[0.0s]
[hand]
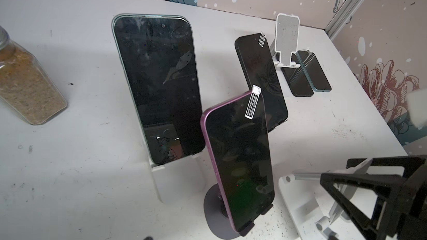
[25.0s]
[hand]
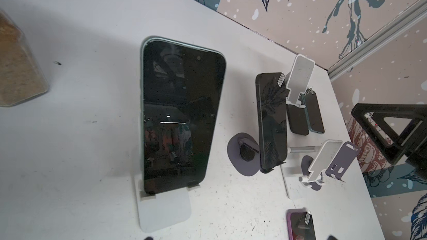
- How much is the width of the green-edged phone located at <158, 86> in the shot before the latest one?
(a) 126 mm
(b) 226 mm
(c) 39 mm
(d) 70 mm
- (d) 70 mm
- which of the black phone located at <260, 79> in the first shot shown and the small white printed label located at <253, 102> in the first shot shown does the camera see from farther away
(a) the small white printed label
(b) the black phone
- (b) the black phone
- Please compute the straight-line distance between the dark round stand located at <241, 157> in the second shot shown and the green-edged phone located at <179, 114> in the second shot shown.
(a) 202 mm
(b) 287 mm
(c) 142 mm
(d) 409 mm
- (a) 202 mm
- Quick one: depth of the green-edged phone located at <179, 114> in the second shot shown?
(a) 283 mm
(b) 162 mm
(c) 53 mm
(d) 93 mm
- (b) 162 mm
